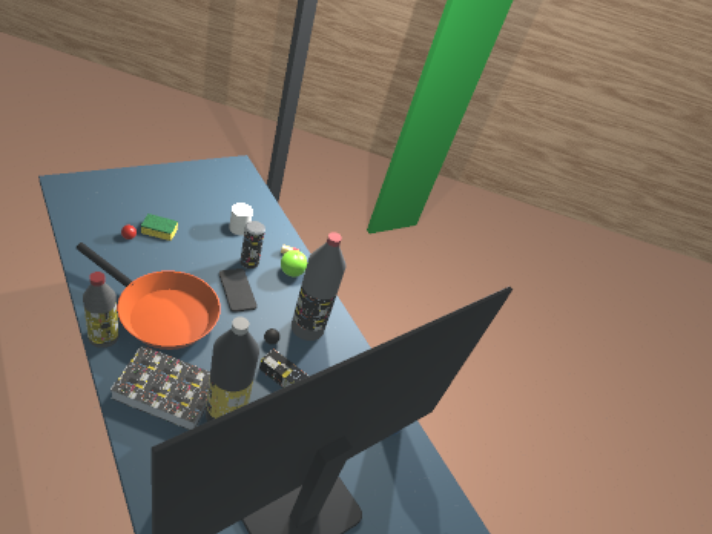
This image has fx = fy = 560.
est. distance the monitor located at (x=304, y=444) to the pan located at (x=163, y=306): 0.68 m
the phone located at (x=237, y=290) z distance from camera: 1.46 m
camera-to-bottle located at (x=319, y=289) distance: 1.28 m
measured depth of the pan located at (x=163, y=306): 1.36 m
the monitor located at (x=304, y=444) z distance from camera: 0.84 m
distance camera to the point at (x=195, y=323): 1.35 m
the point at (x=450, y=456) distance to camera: 2.35 m
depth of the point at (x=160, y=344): 1.23 m
